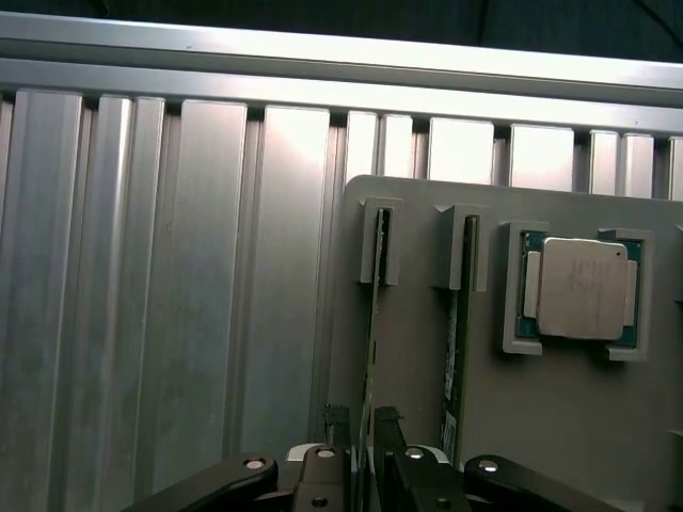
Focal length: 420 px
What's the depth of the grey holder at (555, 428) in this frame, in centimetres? 19.0 centimetres
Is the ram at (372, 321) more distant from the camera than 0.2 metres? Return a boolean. False
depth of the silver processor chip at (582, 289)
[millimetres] 179 millimetres
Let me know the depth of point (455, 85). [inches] 8.2 inches
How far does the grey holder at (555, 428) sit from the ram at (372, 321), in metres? 0.102 metres
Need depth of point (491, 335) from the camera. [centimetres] 19.0 centimetres
